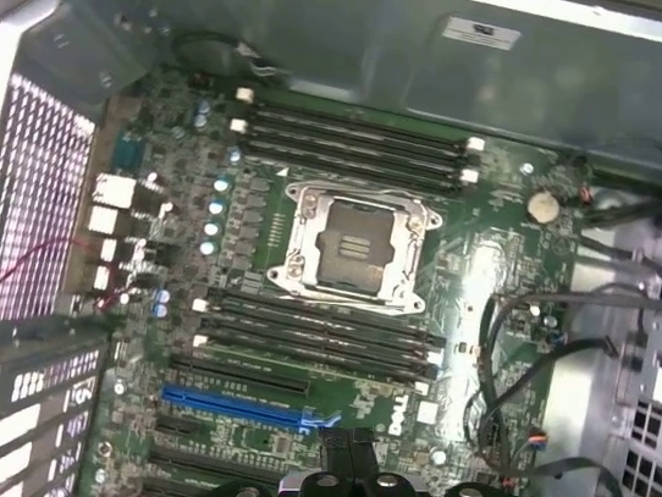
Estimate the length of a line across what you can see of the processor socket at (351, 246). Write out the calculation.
True size ≈ 8.4 cm
Edge pixels: (290, 235), (419, 259)
Size in the image = √((419 - 290)² + (259 - 235)²) = 131 px
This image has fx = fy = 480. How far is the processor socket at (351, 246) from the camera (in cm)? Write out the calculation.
Depth = focal length × true size / size in the image = 480 × 8.4 / 131 = 30.8 cm
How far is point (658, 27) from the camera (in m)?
0.17
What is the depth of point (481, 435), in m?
0.31
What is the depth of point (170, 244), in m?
0.31
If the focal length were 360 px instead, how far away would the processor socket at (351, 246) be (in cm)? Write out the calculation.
Depth = focal length × true size / size in the image = 360 × 8.4 / 131 = 23.1 cm
